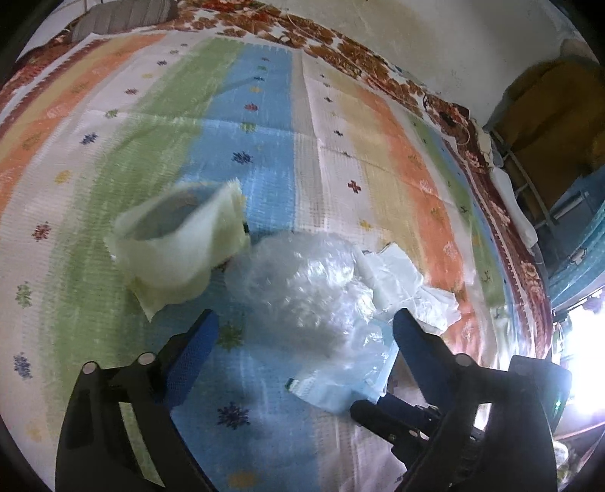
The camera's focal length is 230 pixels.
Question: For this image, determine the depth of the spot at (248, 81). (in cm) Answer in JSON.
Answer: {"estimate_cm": 30.7}

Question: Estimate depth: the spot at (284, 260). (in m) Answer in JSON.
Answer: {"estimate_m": 0.133}

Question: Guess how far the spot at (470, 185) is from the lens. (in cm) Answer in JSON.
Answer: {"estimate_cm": 60.8}

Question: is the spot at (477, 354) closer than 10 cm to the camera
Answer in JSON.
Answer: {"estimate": false}

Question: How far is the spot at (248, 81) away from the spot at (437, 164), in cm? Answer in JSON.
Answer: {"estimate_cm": 48.0}

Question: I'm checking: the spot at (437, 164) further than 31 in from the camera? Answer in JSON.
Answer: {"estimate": false}

